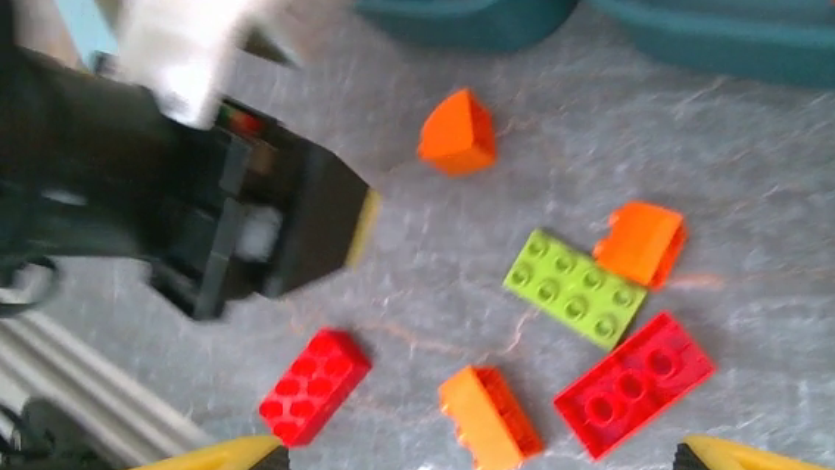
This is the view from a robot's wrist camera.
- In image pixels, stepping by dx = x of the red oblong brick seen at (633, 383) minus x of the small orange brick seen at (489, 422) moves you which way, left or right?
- Right
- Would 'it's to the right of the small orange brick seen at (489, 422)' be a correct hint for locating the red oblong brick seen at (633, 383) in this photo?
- Yes
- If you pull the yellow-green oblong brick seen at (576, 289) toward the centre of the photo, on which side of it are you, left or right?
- Left
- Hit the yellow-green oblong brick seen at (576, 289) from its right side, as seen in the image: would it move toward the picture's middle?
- Yes
